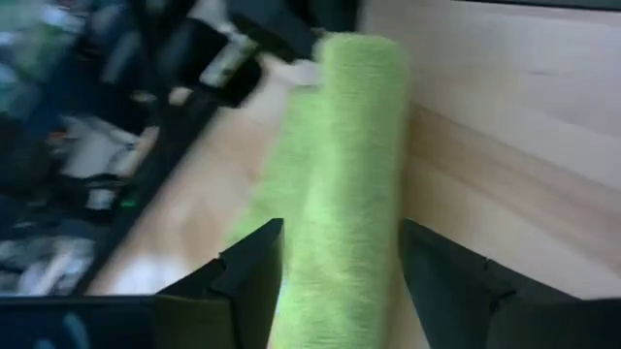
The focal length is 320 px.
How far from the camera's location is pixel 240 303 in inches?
2.42

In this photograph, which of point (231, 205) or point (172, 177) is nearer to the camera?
point (231, 205)

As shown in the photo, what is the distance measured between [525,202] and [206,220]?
230 mm

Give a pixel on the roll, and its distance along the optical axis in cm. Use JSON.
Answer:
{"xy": [349, 174], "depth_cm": 13.2}

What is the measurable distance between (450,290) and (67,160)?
0.40 m

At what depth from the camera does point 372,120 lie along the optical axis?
0.425 feet

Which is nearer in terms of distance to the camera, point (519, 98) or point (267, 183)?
point (519, 98)

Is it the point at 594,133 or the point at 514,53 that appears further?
the point at 514,53

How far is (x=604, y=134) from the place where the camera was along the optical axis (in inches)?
4.42

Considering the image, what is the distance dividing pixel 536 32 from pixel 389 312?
0.14m

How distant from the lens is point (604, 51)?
12.3 centimetres

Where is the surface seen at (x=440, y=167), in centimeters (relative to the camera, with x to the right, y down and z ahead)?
(6.0, -0.5, 14.7)

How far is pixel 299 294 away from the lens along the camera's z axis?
15.6cm

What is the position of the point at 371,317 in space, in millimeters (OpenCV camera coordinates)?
(24, 59, 133)

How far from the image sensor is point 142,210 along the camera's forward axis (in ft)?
1.15

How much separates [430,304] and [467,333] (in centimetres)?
1.6

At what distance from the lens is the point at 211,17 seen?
182 mm

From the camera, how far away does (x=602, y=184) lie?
0.351 feet
